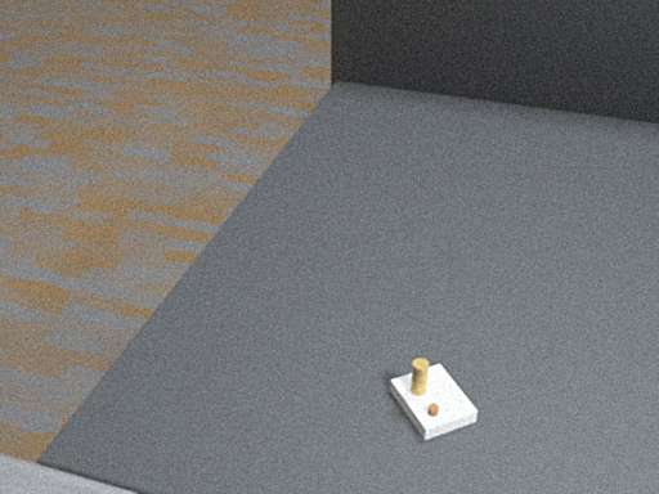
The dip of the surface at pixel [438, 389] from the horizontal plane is 0 deg.
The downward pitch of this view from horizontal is 35 deg.
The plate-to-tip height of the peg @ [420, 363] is 39 mm.
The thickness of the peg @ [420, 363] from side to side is 17 mm.
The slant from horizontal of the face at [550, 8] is 90 deg.
